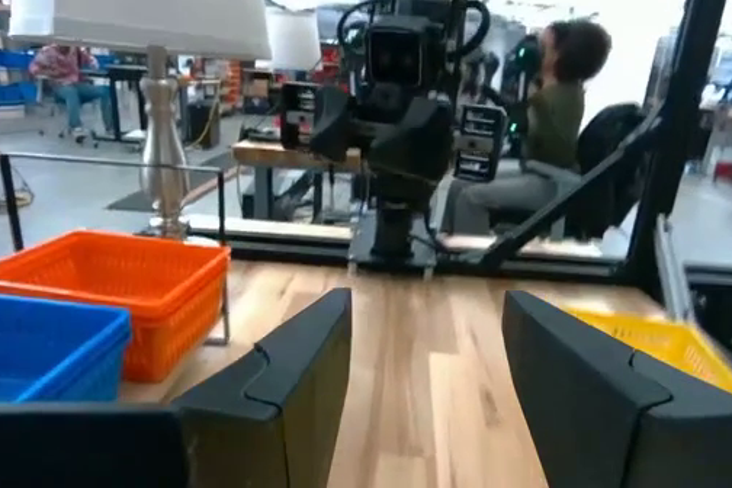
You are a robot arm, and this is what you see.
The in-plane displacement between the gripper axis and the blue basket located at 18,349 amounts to 26.9 cm to the left and 13.0 cm down.
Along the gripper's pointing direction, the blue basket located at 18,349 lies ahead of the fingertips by 17.5 cm.
